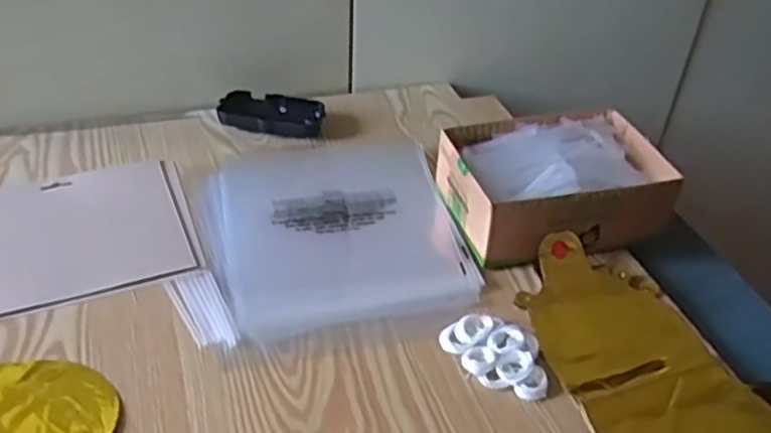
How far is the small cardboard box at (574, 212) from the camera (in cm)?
67.1
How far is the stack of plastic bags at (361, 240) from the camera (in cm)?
67.1
